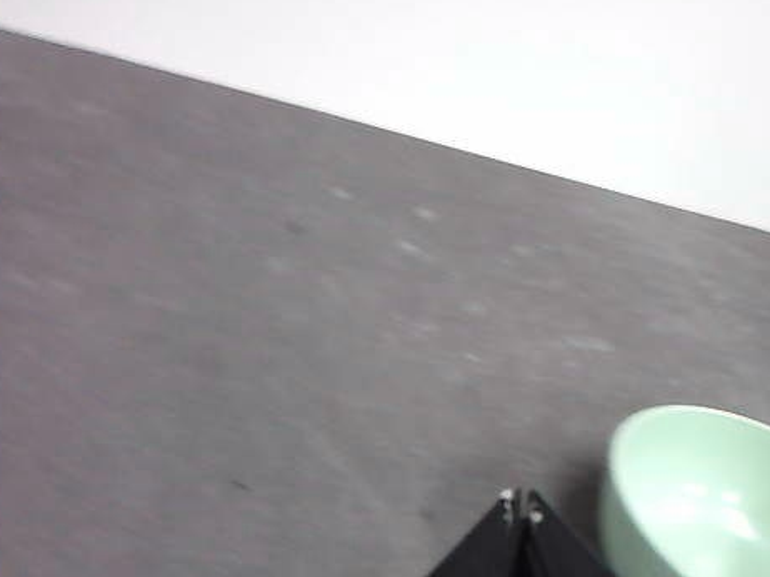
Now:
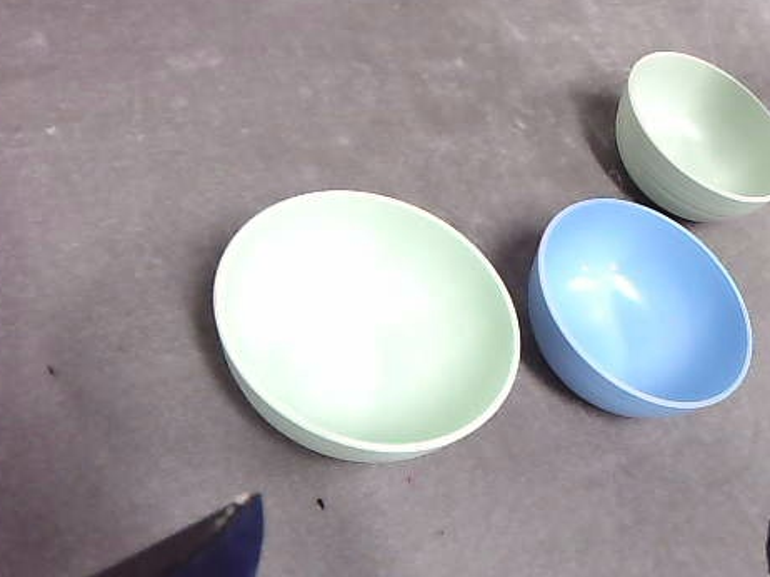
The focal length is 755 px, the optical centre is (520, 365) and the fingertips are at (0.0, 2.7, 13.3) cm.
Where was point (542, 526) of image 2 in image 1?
out of view
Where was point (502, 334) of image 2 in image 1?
out of view
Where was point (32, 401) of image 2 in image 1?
[406, 533]
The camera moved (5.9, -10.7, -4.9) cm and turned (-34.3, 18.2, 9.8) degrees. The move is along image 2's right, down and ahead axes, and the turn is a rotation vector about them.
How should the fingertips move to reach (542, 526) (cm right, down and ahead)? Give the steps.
Match in image 1: out of view, so can't triangulate
Depth ≈ 38.4 cm
Right of the camera = (x − centre x) × depth ÷ focal length = (542 − 520) × 38.4 ÷ 755 = 1.1 cm
Down from the camera = (y − centre y) × depth ÷ focal length = (526 − 365) × 38.4 ÷ 755 = 8.2 cm
From the fingertips = (right, down, depth) − fingertips = (1.1, 8.2, 38.4) − (0.0, 2.7, 13.3) = (1.1, 5.5, 25.1) cm
If I closed now, would that point be between the fingertips? no
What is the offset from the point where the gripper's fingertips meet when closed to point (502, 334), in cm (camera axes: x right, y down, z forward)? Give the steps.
Match in image 1: out of view, so can't triangulate
Depth ≈ 37.3 cm
Right of the camera = (x − centre x) × depth ÷ focal length = (502 − 520) × 37.3 ÷ 755 = -0.9 cm
Down from the camera = (y − centre y) × depth ÷ focal length = (334 − 365) × 37.3 ÷ 755 = -1.5 cm
From the fingertips = (right, down, depth) − fingertips = (-0.9, -1.5, 37.3) − (0.0, 2.7, 13.3) = (-0.9, -4.2, 24.0) cm
If I closed now, would that point be between the fingertips? no
